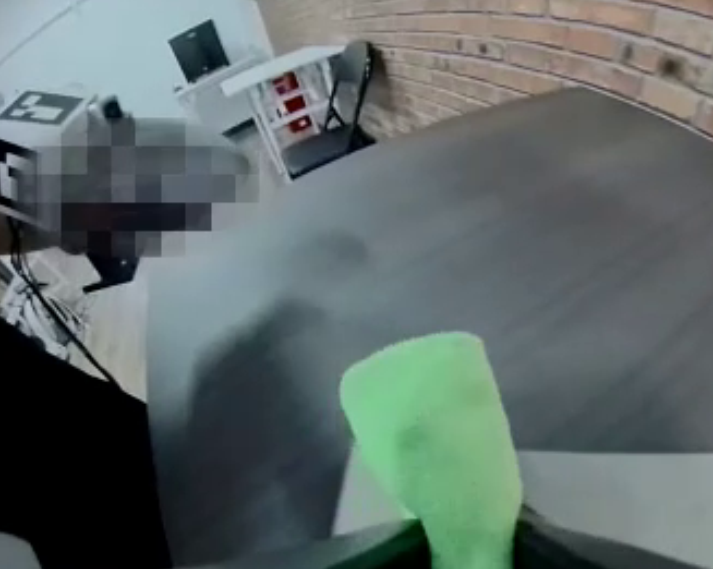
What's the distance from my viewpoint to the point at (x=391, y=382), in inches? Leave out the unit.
4.1
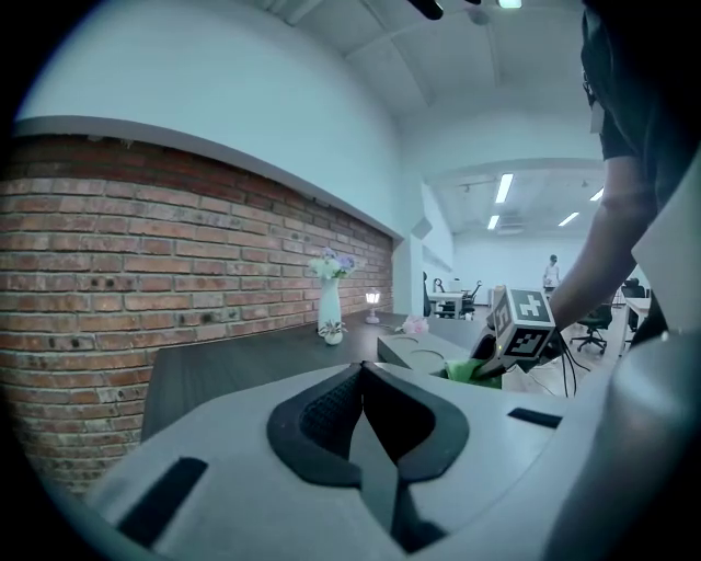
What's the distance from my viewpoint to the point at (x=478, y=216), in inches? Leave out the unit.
155.9
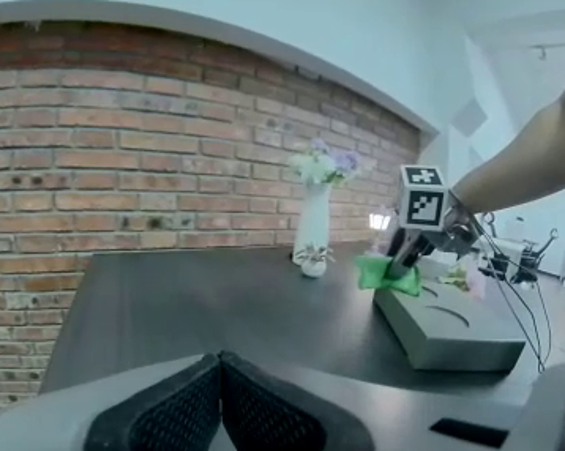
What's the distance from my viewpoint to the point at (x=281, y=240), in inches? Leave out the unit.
36.1
